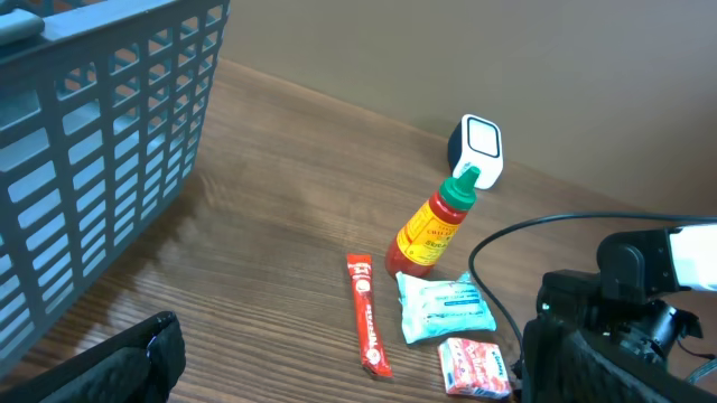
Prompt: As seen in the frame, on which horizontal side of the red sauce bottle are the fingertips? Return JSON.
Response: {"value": "left"}

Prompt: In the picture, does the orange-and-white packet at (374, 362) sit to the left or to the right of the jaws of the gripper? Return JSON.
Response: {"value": "right"}

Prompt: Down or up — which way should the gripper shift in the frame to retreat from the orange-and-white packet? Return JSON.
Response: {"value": "up"}

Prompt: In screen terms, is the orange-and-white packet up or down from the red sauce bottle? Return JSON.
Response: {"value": "down"}

